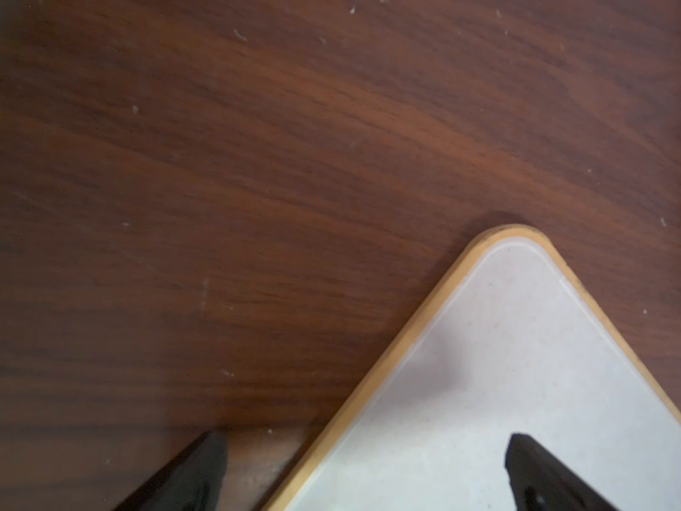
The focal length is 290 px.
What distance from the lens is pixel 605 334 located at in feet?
0.40

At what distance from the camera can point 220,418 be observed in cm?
9.8

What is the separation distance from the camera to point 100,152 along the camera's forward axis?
9.3 centimetres

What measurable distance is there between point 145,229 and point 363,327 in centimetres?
7.7

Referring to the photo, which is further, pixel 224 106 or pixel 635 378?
pixel 635 378

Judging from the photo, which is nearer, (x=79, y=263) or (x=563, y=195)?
(x=79, y=263)

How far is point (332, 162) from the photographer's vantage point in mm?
104

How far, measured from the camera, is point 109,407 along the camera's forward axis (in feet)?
0.31

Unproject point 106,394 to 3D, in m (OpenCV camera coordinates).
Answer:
(-0.072, 0.041, 0.094)

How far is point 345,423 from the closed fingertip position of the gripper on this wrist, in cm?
1.4

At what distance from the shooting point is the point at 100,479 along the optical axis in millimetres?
94

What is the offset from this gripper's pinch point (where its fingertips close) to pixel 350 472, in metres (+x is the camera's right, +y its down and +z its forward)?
(-0.004, 0.022, 0.012)

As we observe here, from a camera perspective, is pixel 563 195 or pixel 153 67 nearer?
pixel 153 67

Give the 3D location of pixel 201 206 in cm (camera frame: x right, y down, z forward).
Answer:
(-4.4, -1.5, 9.7)

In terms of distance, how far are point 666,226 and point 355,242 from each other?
156mm

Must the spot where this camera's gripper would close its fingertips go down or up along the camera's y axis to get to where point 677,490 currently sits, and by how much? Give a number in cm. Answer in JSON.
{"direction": "down", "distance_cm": 6.0}

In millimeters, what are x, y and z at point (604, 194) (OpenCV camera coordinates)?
(121, -26, 121)

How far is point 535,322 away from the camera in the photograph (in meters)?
0.12

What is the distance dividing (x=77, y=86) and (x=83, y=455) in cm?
10.4

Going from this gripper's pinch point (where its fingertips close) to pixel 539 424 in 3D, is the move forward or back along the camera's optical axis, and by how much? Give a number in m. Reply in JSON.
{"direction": "forward", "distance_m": 0.024}

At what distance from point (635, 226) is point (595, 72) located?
68 mm

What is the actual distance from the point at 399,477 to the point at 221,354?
81mm

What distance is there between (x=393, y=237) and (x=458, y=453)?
8.8 centimetres

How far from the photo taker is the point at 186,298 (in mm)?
97

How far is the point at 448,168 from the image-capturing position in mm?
110
